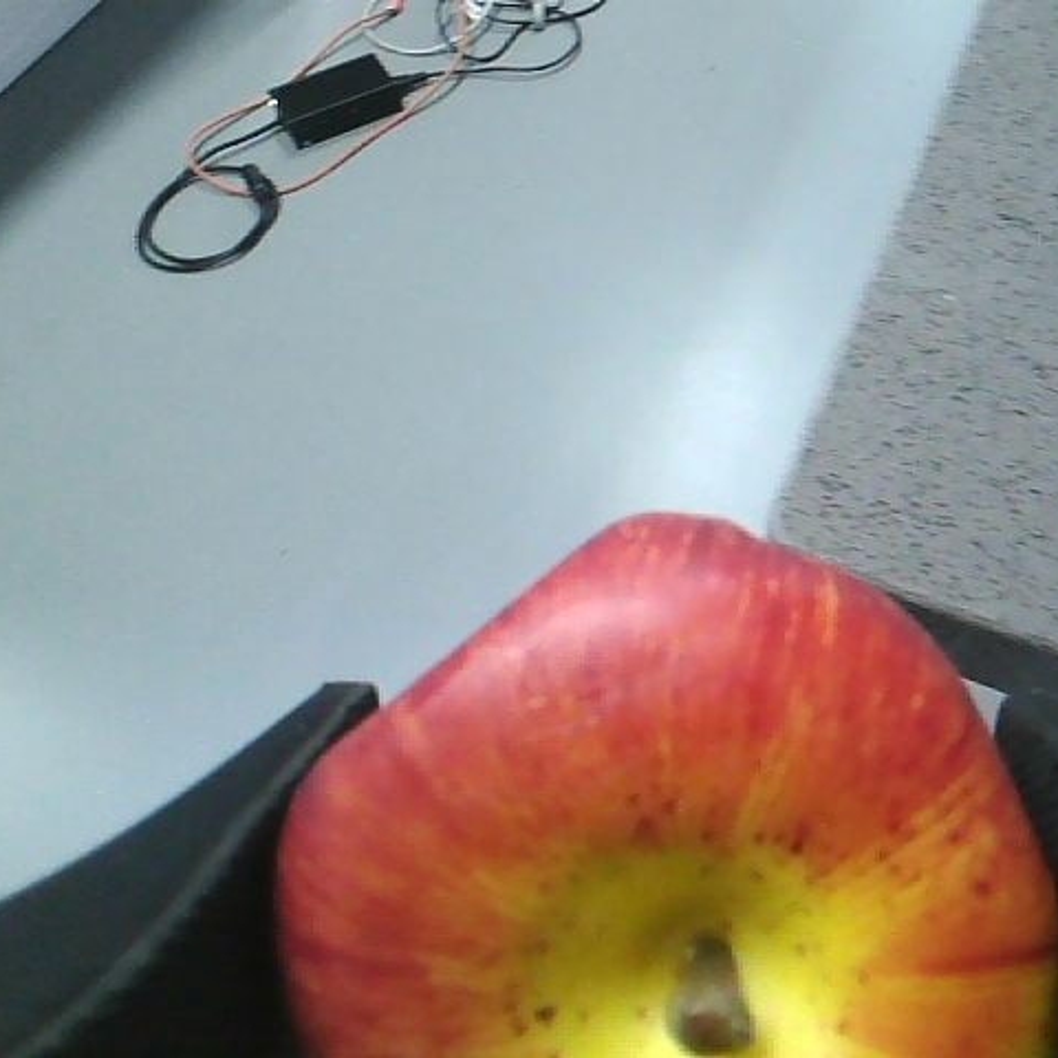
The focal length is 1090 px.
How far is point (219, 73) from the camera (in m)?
1.711
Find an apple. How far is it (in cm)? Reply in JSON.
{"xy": [693, 810], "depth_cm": 8.7}
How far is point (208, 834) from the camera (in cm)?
8.6
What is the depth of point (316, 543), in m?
1.288
